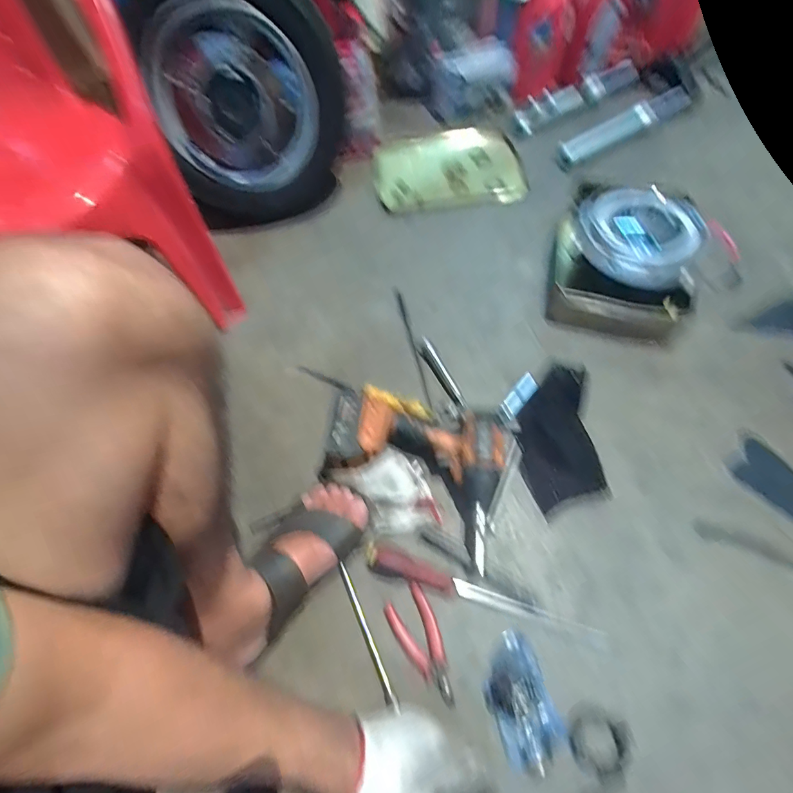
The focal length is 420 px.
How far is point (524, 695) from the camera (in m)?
0.455
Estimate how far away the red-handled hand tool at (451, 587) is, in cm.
52.2
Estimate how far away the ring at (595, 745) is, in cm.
44.9
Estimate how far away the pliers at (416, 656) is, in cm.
50.7
